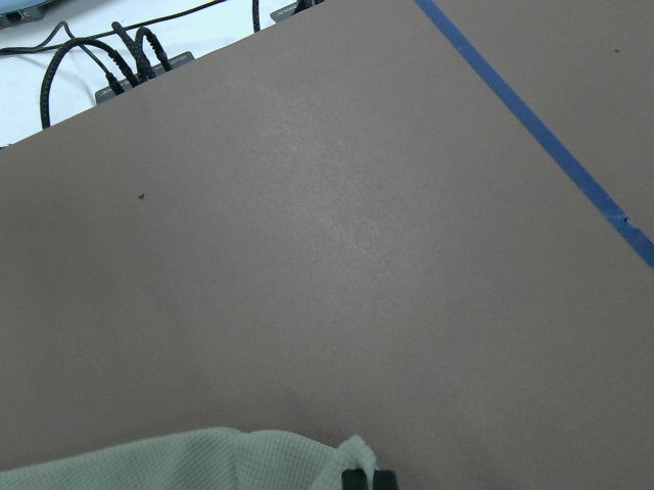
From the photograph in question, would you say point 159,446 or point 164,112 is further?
point 164,112

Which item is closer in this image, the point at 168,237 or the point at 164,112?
the point at 168,237

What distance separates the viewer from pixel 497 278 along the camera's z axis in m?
0.23

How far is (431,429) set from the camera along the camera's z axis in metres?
0.21

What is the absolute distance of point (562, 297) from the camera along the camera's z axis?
228 millimetres

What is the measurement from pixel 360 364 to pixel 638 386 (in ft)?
0.41

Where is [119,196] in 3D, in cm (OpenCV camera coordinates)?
(-12.0, -2.7, 27.2)

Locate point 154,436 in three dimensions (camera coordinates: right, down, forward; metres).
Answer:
(-0.080, 0.089, 0.217)

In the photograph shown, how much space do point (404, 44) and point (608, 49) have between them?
12.3 cm

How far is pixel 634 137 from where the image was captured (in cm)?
26.0

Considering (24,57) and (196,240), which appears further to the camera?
(24,57)

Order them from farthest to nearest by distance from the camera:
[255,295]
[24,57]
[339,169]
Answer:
[24,57]
[339,169]
[255,295]

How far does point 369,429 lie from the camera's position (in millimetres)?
211

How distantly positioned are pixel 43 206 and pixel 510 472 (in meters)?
0.28

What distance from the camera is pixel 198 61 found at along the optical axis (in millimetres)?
309

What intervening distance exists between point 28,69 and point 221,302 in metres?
0.39

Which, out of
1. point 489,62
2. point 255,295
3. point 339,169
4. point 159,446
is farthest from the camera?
point 489,62

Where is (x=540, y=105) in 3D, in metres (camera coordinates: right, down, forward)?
(0.123, -0.080, 0.274)

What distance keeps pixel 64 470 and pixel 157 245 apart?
0.374ft

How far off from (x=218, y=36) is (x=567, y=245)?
365 millimetres

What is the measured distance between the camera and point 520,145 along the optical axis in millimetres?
264

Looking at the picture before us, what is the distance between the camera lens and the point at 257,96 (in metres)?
0.29

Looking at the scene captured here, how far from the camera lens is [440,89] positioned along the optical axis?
285 millimetres
